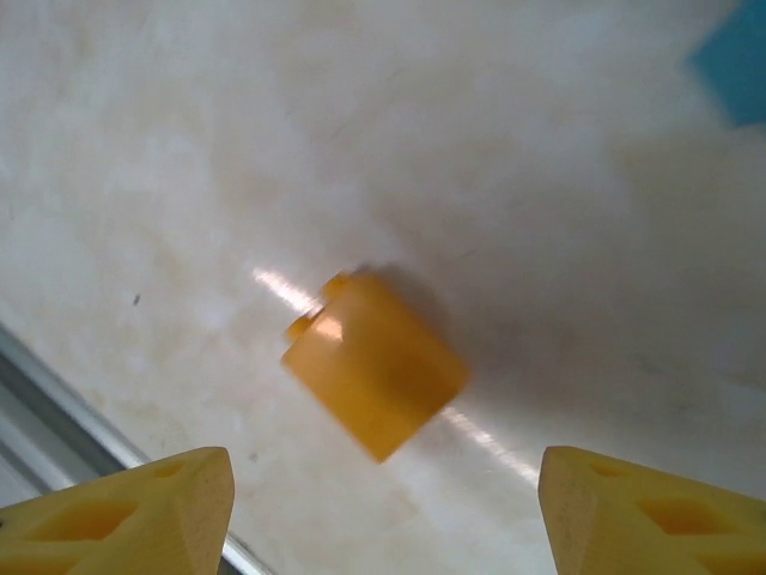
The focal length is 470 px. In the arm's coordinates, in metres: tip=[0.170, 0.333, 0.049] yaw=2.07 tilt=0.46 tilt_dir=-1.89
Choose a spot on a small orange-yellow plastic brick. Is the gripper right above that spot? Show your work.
Small orange-yellow plastic brick: at (377, 365)
Where the gripper would land: (417, 425)
Error right in the picture ≈ -0.010 m
Error up in the picture ≈ 0.015 m
Picture right, in the arm's axes = (cos(yaw), sin(yaw)) = (cos(2.07), sin(2.07)) = (-0.479, 0.878)
Picture up, in the arm's axes = (-sin(yaw), cos(yaw)) = (-0.878, -0.479)
Move = error right · picture right + error up · picture up = -0.010 · (-0.479, 0.878) + 0.015 · (-0.878, -0.479) = (-0.008, -0.016) m
New position = tip + move = (0.170, 0.333) + (-0.008, -0.016) = (0.162, 0.317) m
Distance to move = √((-0.008)² + (-0.016)²) = 0.018 m
Lined up (within 0.02 m)? 0.018 < 0.02, so yes
